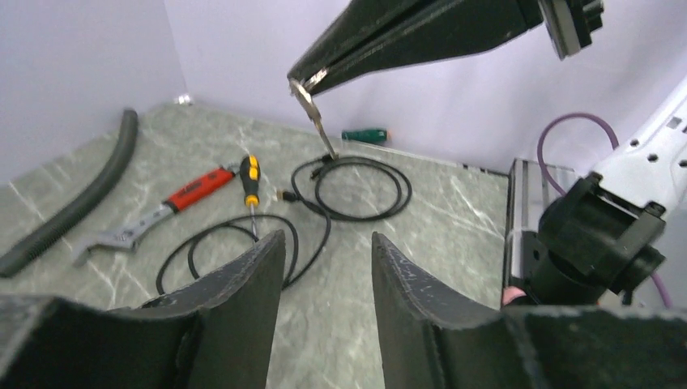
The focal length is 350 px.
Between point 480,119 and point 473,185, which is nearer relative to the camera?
point 473,185

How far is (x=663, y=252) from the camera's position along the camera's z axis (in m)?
0.439

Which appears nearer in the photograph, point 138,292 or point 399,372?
point 399,372

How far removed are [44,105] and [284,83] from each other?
391 mm

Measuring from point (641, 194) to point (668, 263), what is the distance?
24.0 cm

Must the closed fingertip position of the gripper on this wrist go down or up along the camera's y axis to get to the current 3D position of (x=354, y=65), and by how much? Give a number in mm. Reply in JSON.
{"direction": "up", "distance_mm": 65}

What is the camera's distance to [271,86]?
70.6cm

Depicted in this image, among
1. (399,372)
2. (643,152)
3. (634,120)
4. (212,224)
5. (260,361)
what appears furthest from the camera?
(634,120)

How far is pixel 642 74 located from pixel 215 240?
2.003 ft

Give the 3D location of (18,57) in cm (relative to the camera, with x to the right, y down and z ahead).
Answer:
(-46.6, -20.0, 49.8)

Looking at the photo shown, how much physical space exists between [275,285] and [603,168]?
11.86 inches

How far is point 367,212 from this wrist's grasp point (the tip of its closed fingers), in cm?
34.7

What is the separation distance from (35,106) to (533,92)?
2.516 ft

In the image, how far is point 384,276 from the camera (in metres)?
0.107

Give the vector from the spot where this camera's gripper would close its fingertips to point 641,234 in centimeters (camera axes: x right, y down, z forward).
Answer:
(23.5, 1.2, 11.6)

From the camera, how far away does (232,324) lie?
8.0 centimetres

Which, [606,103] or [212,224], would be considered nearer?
[212,224]

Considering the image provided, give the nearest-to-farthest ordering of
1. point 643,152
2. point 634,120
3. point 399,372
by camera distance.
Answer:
point 399,372 → point 643,152 → point 634,120

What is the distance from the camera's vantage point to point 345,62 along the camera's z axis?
0.129m

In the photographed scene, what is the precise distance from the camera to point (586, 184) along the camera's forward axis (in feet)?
0.965

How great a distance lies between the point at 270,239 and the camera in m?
0.128

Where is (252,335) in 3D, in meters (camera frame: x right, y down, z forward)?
(-0.025, 0.039, 0.098)

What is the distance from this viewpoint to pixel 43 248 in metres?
0.417

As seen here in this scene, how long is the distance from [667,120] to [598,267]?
0.414 ft

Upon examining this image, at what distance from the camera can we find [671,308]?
380mm

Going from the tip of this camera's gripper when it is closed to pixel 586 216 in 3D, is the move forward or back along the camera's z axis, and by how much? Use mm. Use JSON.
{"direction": "forward", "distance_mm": 141}

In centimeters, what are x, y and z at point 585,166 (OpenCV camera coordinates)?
(40.2, -5.0, 57.4)
